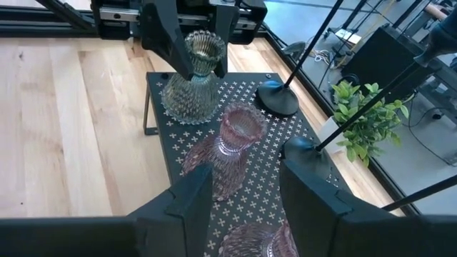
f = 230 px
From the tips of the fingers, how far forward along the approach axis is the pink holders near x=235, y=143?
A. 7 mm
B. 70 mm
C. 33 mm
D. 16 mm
B.
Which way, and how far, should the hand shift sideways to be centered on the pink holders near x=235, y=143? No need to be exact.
3 mm left.
